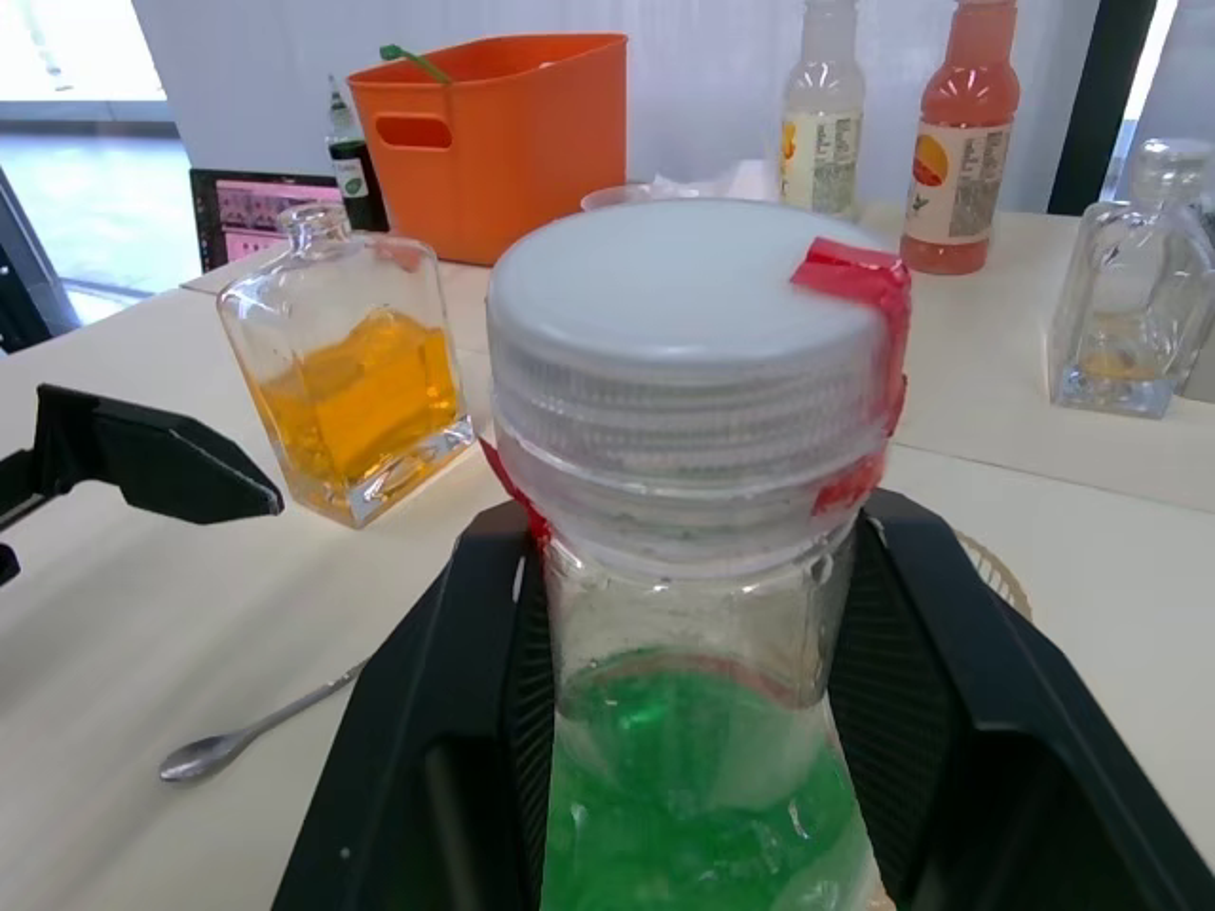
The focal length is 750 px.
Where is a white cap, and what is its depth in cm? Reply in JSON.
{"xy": [686, 393], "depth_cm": 5.7}
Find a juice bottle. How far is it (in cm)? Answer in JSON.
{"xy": [972, 95], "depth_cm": 48.7}
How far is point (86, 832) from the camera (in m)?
0.238
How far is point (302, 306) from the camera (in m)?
0.321
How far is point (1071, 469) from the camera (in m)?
0.356
